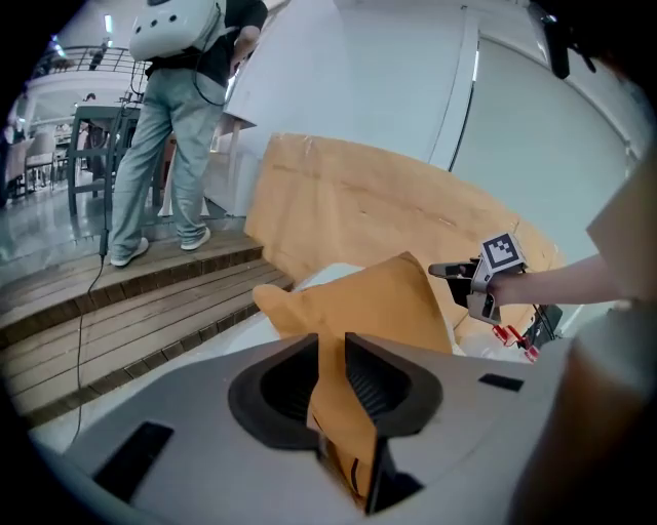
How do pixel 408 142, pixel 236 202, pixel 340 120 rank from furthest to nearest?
pixel 236 202 → pixel 340 120 → pixel 408 142

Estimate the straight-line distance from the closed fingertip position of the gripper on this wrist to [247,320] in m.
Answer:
0.787

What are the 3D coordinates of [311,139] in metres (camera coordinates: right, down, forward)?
(-0.111, -0.725, 0.796)

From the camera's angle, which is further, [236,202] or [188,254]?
[236,202]

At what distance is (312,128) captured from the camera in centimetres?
83.7

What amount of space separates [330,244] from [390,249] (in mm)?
333

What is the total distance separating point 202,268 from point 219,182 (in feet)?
2.914

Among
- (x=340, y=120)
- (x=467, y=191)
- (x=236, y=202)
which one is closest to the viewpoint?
(x=467, y=191)

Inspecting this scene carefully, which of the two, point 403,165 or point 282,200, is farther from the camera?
point 282,200

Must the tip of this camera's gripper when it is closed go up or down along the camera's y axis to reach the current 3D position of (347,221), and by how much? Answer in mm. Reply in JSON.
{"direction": "up", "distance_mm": 256}

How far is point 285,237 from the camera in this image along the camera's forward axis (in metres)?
0.994

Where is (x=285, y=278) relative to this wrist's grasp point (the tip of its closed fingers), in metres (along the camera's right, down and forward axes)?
(-0.301, 0.072, 0.895)

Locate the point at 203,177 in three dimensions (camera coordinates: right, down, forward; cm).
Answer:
(-61.7, -40.1, 58.1)

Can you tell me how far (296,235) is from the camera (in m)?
0.960

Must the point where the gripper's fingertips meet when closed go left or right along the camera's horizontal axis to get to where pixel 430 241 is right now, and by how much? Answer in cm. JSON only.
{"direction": "right", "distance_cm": 47.0}

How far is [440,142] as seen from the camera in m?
0.562

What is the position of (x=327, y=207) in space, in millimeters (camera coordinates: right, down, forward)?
(-11, -293, 843)

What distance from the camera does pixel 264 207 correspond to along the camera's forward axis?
102.3 centimetres

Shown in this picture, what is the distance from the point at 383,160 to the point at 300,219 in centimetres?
57.3

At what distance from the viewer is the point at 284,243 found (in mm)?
1006

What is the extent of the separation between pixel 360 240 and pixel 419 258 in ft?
1.019

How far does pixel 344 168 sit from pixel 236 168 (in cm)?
82.3

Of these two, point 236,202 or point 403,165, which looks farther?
point 236,202

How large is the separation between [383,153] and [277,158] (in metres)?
0.685

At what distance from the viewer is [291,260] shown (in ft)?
3.315

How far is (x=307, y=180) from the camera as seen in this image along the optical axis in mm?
859

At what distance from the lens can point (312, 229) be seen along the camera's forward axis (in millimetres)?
905
